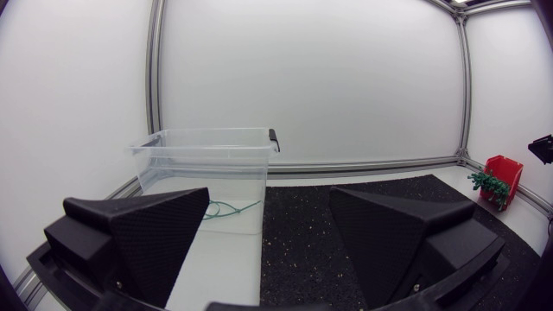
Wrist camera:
Operator: Which one is less deep in the scene, pixel (311,238) or pixel (282,147)? Answer in a sentence.
Robot: The nearer one is pixel (311,238).
Operator: distance camera the bin seen at (207,155)
Answer in a sentence.
Robot: I'd estimate 28.3cm.
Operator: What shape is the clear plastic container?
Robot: Rectangular box
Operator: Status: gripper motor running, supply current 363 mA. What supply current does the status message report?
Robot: The reported supply current is 363 mA.
Operator: What depth does the camera see pixel (109,99) at? Answer in a sentence.
Robot: Its depth is about 37.1cm.
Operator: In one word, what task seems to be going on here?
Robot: Sorting
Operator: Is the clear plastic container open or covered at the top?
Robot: It is open at the top.
